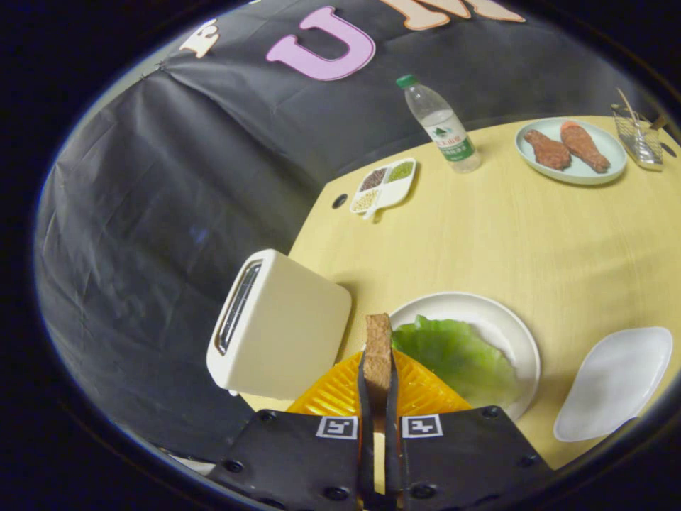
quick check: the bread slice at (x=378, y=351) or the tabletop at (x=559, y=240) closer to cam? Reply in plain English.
Looking at the bread slice at (x=378, y=351) and the tabletop at (x=559, y=240), the camera sits closer to the bread slice.
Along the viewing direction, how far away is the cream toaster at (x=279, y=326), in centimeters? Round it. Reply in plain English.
The cream toaster at (x=279, y=326) appears at a camera distance of 26 centimeters.
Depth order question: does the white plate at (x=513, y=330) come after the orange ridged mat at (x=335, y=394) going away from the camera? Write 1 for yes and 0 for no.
1
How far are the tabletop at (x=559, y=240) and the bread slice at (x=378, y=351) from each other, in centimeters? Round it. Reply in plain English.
Straight-line distance, the tabletop at (x=559, y=240) to the bread slice at (x=378, y=351): 27 centimeters.
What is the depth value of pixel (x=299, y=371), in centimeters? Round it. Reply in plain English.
Looking through the camera, pixel (x=299, y=371) is about 27 centimeters away.
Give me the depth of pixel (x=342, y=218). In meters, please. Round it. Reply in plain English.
Pixel (x=342, y=218) has a depth from the camera of 0.55 meters.
